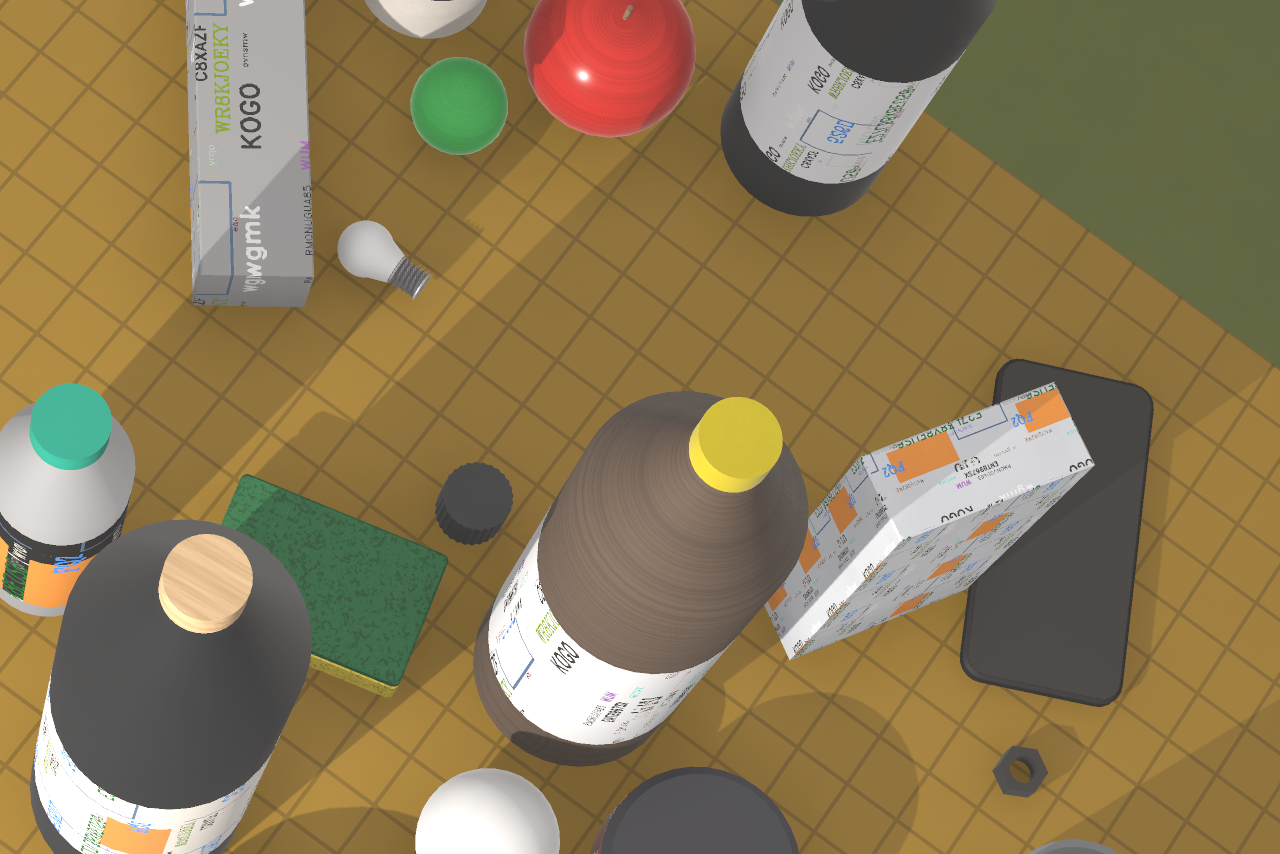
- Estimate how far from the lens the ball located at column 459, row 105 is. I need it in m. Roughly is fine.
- 1.6 meters
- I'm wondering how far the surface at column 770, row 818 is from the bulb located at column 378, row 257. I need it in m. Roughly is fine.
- 0.3 meters
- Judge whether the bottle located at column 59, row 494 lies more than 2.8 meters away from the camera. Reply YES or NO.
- NO
